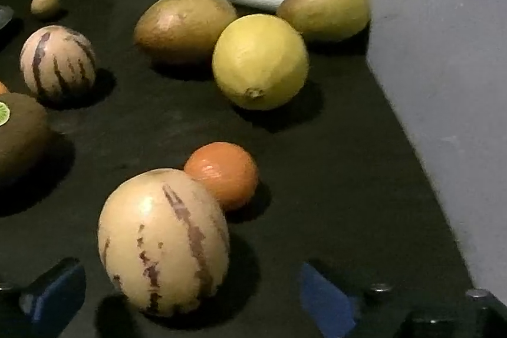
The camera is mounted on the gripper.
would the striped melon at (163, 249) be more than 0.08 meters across no
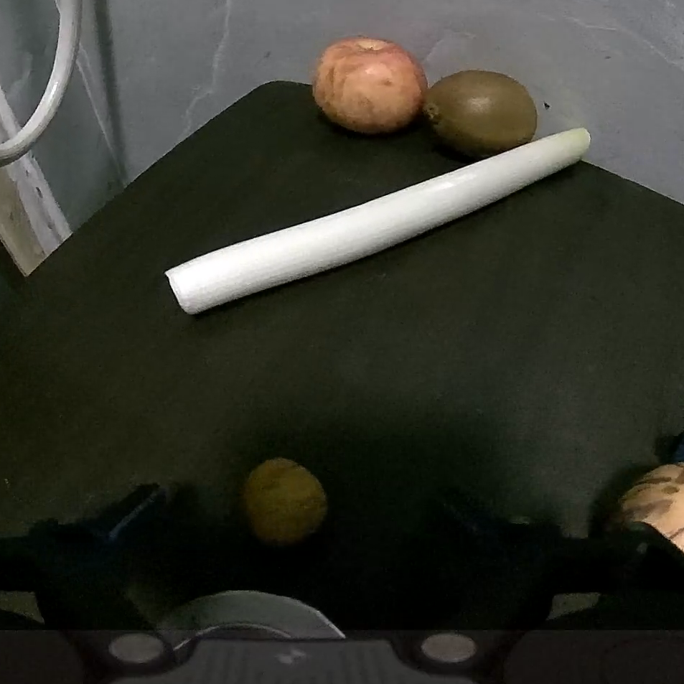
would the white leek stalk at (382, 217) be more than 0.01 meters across yes
